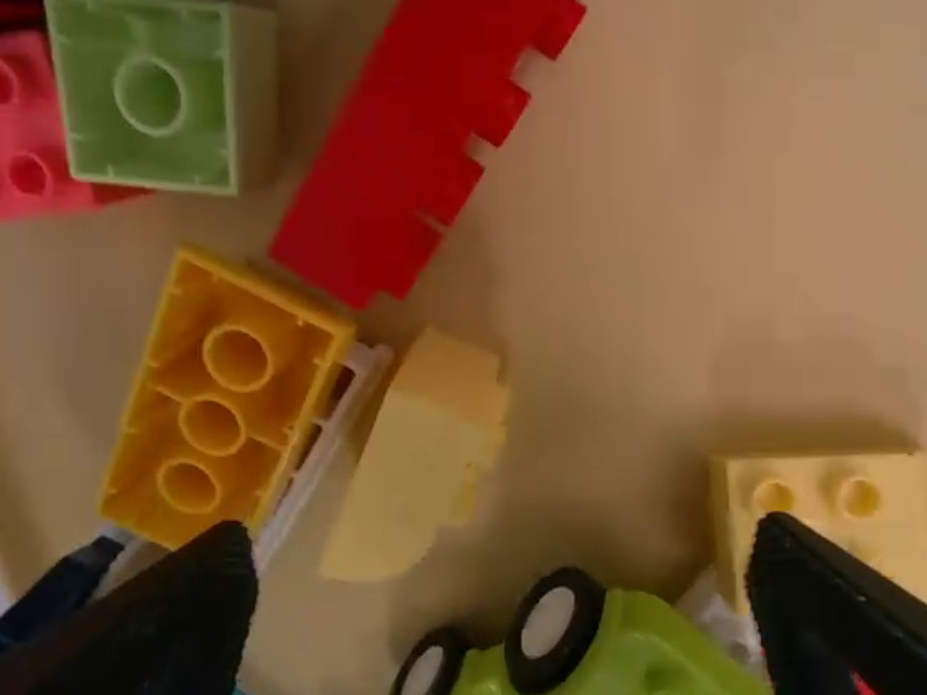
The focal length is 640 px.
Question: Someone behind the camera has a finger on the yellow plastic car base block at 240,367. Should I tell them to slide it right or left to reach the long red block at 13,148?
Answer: Left

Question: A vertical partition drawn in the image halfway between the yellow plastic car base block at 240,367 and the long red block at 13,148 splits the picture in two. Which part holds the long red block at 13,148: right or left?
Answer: Left

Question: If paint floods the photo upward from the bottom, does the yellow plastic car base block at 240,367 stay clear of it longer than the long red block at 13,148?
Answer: No

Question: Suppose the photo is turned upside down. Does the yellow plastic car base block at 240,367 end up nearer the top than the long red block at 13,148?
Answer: Yes

